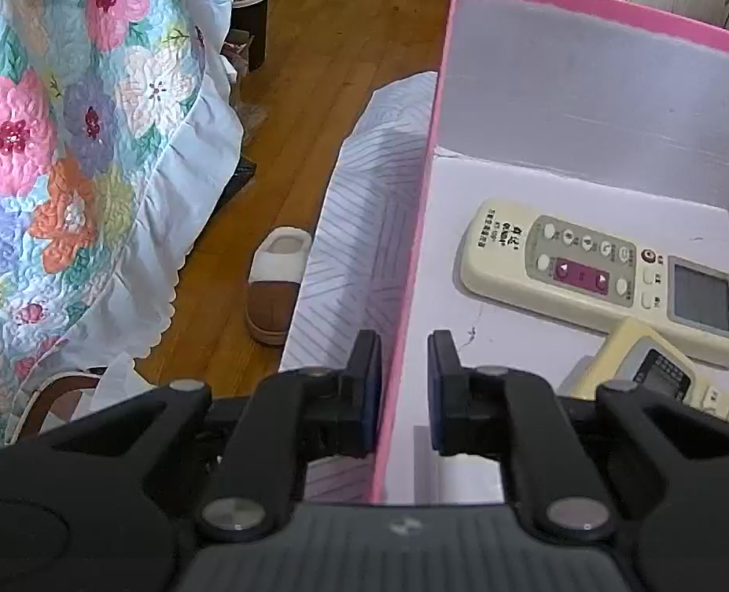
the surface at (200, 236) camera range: 118.8 centimetres.
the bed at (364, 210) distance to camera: 27.6 centimetres.
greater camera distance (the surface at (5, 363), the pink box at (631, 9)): The surface at (5, 363).
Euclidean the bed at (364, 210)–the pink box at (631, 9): 15.7 centimetres.
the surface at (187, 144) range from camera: 100.2 centimetres.
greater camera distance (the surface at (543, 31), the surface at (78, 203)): The surface at (78, 203).
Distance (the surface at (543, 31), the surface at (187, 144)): 87.5 centimetres.
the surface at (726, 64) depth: 22.7 centimetres.
